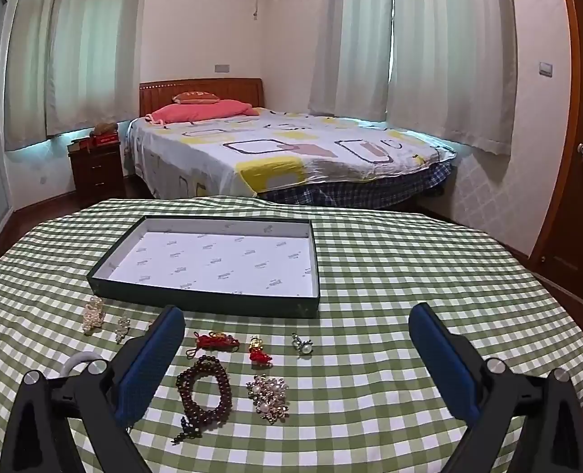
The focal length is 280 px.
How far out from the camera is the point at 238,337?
0.297 meters

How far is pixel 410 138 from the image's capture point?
1.490 metres

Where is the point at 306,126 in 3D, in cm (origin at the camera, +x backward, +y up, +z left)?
(-158.0, 66.6, -9.2)

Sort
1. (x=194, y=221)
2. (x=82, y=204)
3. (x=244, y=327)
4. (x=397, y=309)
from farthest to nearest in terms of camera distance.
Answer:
(x=82, y=204) → (x=194, y=221) → (x=397, y=309) → (x=244, y=327)

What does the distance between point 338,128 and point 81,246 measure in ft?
4.961

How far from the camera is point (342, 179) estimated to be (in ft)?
3.018

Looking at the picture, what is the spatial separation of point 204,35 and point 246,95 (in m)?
0.840

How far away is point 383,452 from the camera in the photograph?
0.172 meters

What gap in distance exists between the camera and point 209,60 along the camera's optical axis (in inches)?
90.85

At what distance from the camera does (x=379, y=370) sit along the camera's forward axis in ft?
0.847

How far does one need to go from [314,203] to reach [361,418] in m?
0.698

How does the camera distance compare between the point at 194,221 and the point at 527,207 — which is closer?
the point at 194,221

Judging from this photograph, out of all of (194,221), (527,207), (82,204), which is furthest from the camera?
(82,204)

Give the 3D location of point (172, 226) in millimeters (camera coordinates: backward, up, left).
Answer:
(-496, 18, 228)

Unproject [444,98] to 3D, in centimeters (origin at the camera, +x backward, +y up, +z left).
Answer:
(-130.6, 81.4, -90.9)

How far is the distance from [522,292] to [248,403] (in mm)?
476

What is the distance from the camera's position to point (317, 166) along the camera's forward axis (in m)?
0.834

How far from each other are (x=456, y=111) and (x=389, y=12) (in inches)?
34.70

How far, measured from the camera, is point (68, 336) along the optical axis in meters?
0.251

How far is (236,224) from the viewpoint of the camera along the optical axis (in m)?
0.494

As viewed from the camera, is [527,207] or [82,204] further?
[82,204]

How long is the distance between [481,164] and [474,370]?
1.746m

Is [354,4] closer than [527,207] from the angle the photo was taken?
No
